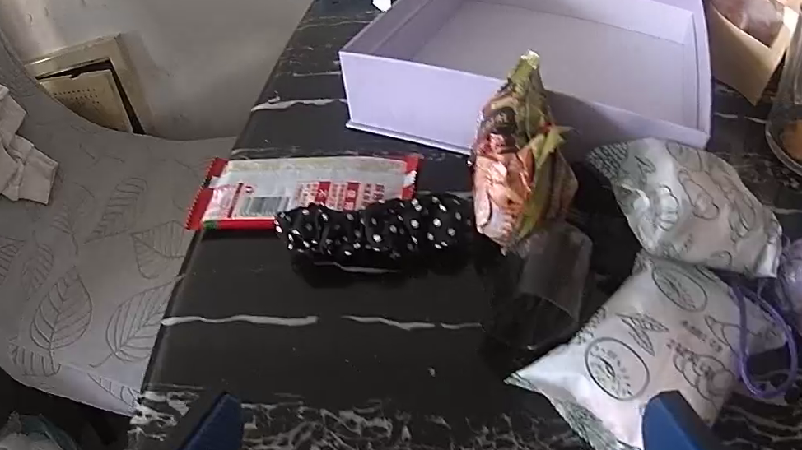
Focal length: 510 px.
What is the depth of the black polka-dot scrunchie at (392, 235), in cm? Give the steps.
Physical size ≈ 10.6 cm
Opposite edges: (285, 242), (474, 225)
Apparent size = √((474 − 285)² + (242 − 225)²) = 190 px
Distance = focal length × physical size ÷ apparent size = 510 × 10.6 ÷ 190 = 28.5 cm
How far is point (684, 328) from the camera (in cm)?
20.5
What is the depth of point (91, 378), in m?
0.579
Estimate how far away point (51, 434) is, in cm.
66.8
